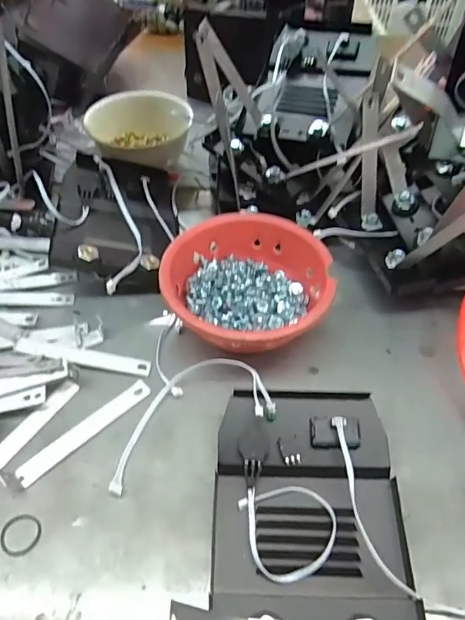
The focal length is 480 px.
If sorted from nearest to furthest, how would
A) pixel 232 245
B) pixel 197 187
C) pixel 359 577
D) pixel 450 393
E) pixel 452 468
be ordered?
pixel 359 577 < pixel 452 468 < pixel 450 393 < pixel 232 245 < pixel 197 187

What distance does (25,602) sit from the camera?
0.364 metres

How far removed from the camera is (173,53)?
1.067 m

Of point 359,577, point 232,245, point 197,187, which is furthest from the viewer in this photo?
point 197,187

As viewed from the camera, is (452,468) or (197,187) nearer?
(452,468)

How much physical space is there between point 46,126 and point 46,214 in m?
0.184

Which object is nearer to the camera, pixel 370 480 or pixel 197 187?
pixel 370 480

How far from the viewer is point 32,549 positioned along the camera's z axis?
0.387 m

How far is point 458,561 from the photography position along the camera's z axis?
387mm

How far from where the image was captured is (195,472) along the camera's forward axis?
42.6 cm

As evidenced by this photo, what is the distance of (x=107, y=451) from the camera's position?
443 mm

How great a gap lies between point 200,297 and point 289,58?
41.1 cm

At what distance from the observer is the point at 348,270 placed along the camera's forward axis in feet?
1.988

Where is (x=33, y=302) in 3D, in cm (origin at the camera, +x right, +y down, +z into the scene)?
(-23.1, -0.9, 55.5)

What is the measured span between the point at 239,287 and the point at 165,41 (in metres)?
0.824

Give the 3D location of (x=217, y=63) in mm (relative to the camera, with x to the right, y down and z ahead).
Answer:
(-18, -300, 581)

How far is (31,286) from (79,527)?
0.964 ft

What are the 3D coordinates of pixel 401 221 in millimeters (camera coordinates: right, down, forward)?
(209, -109, 589)

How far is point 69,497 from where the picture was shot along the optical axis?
16.33 inches

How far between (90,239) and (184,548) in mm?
366

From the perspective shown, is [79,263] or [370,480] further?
[79,263]

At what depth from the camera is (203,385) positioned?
476 mm

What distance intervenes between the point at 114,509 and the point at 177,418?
0.319 feet
